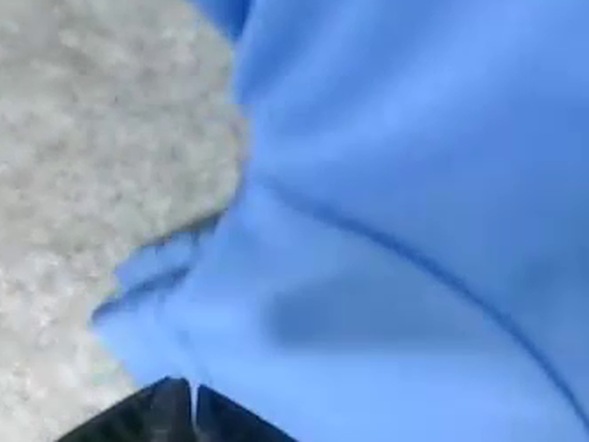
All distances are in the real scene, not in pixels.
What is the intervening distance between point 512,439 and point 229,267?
0.236 ft

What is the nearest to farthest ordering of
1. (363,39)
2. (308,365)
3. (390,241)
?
1. (363,39)
2. (390,241)
3. (308,365)

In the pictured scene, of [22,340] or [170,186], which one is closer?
[170,186]

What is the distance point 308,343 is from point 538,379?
0.045m

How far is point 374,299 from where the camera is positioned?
0.147 meters

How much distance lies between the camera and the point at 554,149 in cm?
12.4

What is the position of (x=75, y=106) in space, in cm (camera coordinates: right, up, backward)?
(-3.5, 1.8, -12.7)

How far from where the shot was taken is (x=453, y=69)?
0.117 metres

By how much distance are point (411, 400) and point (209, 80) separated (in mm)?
80

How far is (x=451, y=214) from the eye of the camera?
0.134 m

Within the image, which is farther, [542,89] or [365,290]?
[365,290]

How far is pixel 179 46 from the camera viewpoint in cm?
11.9

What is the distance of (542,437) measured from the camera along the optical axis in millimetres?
167

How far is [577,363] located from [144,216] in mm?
85

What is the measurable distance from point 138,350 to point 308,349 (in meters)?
0.035

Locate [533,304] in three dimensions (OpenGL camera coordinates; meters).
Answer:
(0.042, -0.015, -0.144)

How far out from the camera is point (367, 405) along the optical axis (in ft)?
0.543

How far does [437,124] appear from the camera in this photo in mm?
123

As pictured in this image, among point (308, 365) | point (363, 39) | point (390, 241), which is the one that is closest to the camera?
point (363, 39)

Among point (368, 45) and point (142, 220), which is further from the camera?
point (142, 220)

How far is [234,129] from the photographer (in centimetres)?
12.7

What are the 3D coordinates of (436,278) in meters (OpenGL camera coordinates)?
(0.025, -0.010, -0.143)
